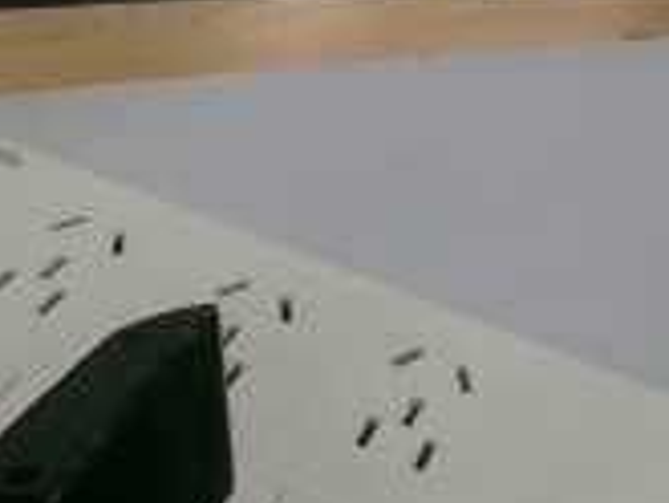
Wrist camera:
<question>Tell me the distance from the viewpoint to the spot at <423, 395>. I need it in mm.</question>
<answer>188</answer>
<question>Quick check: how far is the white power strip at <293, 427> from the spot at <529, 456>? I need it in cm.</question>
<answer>4.9</answer>
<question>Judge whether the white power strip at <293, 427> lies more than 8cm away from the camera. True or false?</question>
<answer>true</answer>
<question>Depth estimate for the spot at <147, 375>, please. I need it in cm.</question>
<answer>8.4</answer>
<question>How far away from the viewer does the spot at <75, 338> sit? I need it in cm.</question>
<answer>19.2</answer>
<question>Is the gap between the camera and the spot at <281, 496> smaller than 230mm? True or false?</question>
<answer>true</answer>
